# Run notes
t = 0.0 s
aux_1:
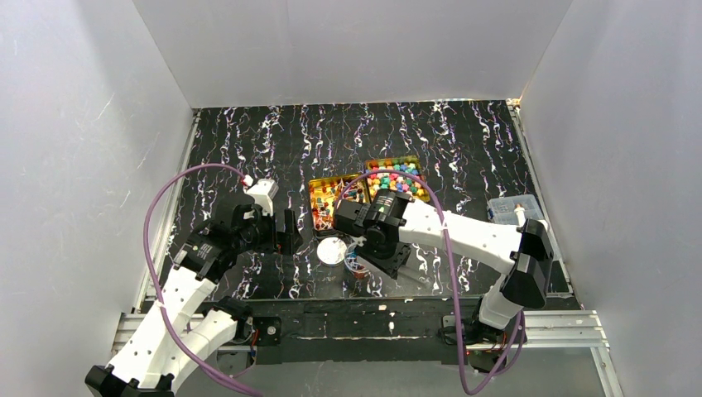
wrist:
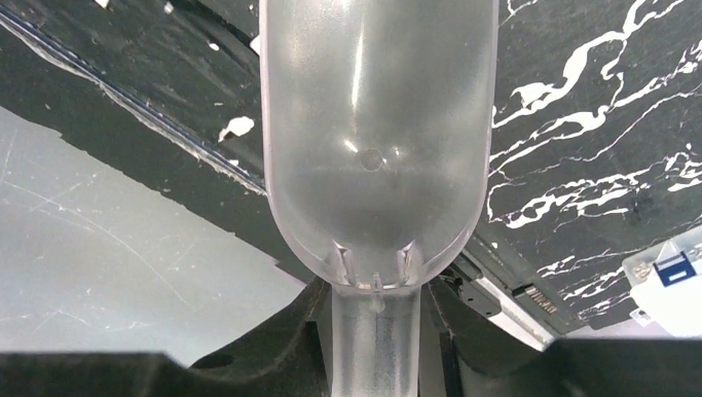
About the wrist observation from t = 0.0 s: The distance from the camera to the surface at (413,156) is 0.111 m.
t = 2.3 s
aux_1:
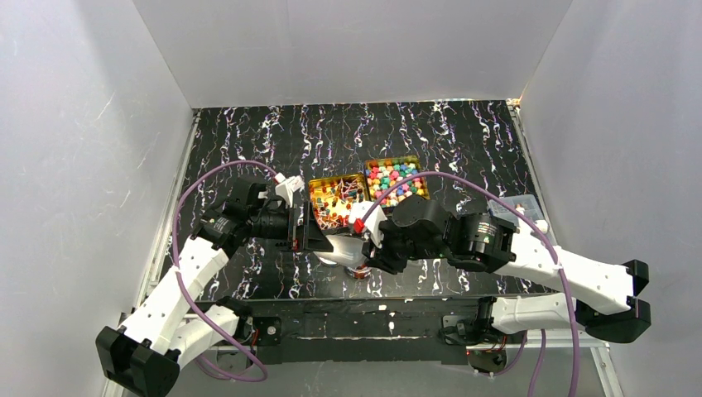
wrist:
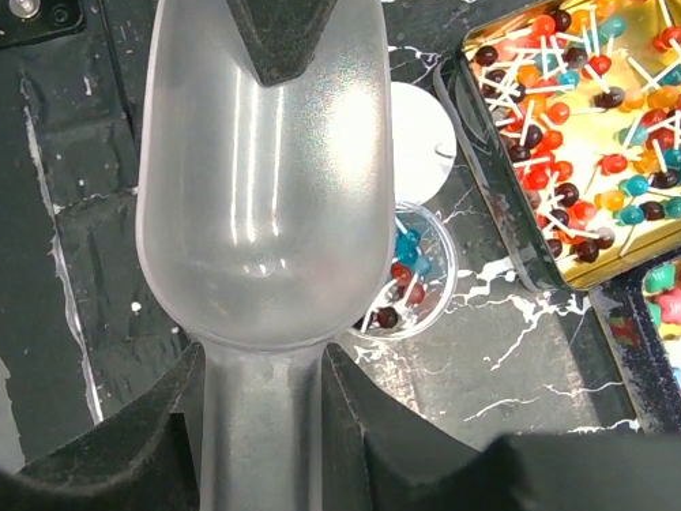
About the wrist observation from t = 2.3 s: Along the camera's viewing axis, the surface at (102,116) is 0.384 m out.
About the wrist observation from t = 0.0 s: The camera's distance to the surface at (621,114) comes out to 0.275 m.
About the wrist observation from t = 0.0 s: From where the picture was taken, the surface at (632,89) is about 0.261 m away.
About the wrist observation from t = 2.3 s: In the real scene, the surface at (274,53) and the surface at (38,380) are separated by 0.320 m, point to point.
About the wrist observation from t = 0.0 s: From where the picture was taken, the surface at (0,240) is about 0.354 m away.
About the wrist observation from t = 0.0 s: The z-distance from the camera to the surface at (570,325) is 0.515 m.
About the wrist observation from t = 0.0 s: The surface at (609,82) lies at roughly 0.257 m from the camera.
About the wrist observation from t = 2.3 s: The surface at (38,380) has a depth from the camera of 0.363 m.
